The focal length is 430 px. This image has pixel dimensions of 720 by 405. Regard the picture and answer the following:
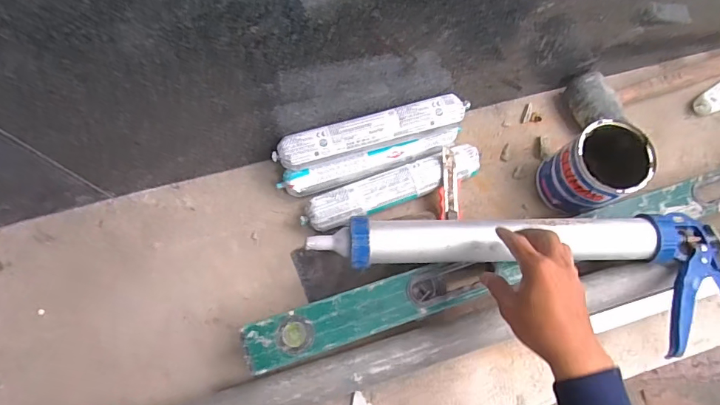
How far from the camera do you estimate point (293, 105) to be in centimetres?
53.2

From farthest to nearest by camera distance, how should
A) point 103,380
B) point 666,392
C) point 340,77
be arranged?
point 666,392 → point 103,380 → point 340,77

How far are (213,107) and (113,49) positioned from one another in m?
0.131

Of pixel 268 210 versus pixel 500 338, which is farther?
pixel 268 210

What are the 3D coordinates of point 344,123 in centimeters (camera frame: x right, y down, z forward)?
(-2.1, -11.1, 59.5)

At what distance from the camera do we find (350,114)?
0.593 meters

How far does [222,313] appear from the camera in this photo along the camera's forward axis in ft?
1.923

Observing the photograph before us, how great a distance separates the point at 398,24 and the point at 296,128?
0.207 m

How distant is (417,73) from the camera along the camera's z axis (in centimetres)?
54.7

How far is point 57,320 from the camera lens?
0.581 meters

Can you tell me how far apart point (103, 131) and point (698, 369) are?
1.716 meters

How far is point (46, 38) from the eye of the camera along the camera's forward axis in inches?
13.09

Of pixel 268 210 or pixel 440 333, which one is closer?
pixel 440 333

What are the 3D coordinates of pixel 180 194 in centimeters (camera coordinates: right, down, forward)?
(-26.5, -1.1, 63.0)

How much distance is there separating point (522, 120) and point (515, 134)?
0.030 m

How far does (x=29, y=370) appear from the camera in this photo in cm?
55.5

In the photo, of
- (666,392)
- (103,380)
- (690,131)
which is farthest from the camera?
(666,392)

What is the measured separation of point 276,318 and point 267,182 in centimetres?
21.4

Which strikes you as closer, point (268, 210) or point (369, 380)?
point (369, 380)

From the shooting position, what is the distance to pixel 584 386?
1.167 ft

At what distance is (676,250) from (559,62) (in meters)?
0.300

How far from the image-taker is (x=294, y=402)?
0.509m

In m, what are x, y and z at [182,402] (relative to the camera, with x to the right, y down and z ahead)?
(-0.223, 0.251, 0.535)
